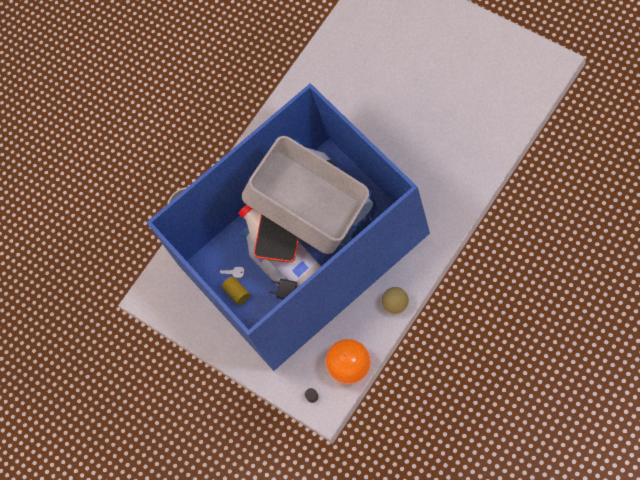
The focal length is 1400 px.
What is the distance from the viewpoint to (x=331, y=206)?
2.562m

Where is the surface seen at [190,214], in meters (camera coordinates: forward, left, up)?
(2.642, 0.244, 0.048)

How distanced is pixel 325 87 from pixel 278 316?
1.935 ft

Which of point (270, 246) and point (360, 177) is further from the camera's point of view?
point (360, 177)

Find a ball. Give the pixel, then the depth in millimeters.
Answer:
(395,300), 2608 millimeters

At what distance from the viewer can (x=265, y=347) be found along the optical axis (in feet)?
8.334

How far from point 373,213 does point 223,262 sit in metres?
0.309

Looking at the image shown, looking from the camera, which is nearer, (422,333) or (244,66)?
(422,333)

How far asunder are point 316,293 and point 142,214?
131.9 cm

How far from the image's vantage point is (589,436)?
3.321 metres

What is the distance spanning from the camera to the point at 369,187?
108.44 inches

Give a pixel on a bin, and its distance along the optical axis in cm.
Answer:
(305, 194), 255.6 cm

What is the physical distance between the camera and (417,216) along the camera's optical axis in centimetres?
259.5

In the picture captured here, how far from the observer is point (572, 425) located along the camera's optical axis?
3338 mm

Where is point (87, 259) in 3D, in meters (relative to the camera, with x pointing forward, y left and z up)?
(3.726, 0.617, -0.052)

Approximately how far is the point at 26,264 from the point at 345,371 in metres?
1.469

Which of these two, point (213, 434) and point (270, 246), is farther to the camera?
point (213, 434)

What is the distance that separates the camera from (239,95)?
3.833 meters

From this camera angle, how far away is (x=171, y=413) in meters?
3.524
